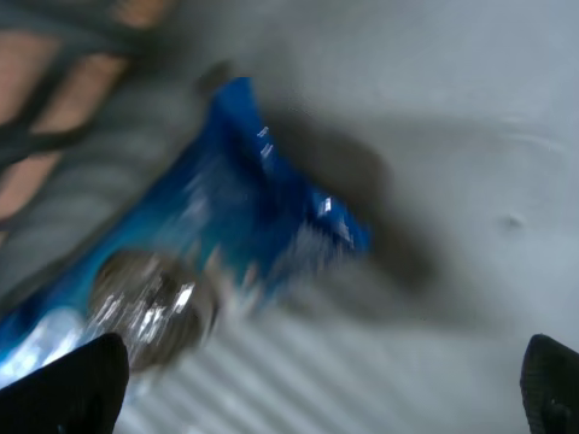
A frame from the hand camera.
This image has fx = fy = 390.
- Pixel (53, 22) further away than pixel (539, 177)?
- nope
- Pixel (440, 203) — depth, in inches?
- 4.9 inches
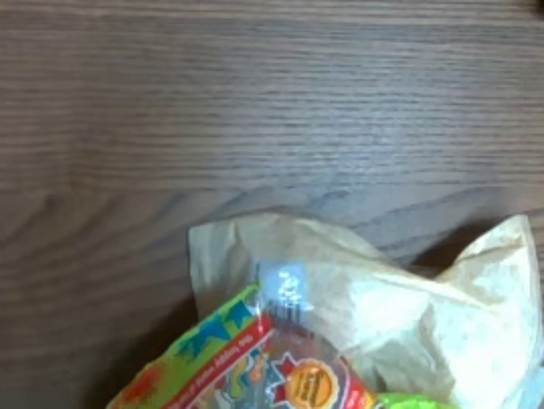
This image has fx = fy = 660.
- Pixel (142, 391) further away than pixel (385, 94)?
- nope
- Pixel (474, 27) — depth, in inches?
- 14.5 inches
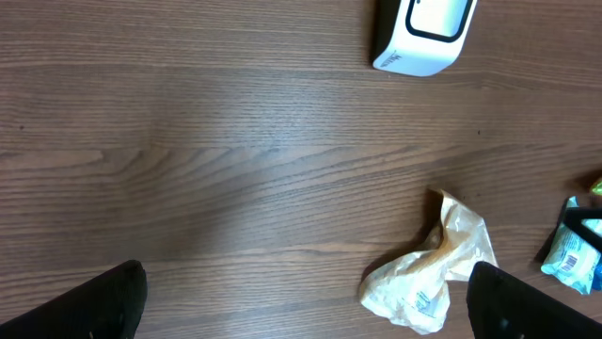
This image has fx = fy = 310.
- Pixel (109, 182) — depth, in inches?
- 12.7 inches
